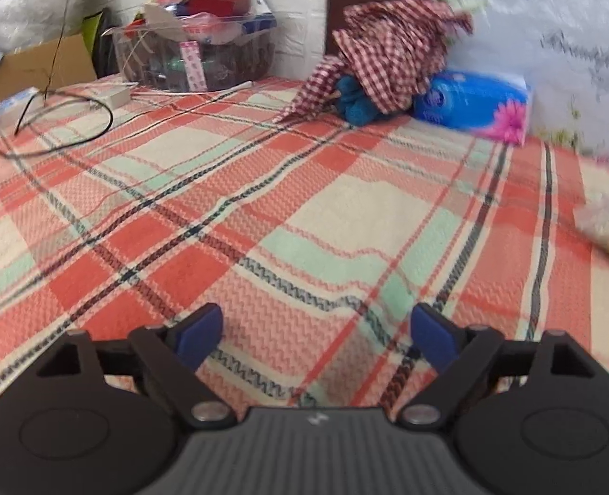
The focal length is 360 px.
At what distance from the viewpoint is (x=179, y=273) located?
0.580 feet

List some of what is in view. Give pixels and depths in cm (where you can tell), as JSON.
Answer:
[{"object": "tablecloth", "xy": [276, 213], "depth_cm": 22.0}, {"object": "checked red cloth", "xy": [396, 45], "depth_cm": 30.1}, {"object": "floral board", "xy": [586, 59], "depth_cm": 27.9}, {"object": "black cable", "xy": [61, 121]}, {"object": "blue tissue pack", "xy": [473, 105], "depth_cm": 32.7}]

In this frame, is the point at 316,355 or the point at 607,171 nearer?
the point at 316,355

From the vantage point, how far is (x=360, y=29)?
14.04 inches

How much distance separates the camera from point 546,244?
194mm

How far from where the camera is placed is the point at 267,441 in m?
0.055

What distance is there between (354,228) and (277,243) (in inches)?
1.85

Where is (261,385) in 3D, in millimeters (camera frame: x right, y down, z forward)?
(-17, 53, 128)

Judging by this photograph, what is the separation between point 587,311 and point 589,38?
354 mm

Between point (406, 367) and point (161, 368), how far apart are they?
9.8 cm

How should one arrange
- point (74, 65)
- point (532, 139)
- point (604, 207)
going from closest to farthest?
1. point (604, 207)
2. point (532, 139)
3. point (74, 65)

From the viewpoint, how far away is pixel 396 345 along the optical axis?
0.144 metres

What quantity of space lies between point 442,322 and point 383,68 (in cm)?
27.0

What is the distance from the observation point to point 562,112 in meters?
0.335

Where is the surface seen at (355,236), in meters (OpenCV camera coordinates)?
(0.029, -0.006, 0.202)

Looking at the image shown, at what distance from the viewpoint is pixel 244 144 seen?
0.307 m

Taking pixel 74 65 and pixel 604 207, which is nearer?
pixel 604 207

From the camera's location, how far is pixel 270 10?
0.518 metres
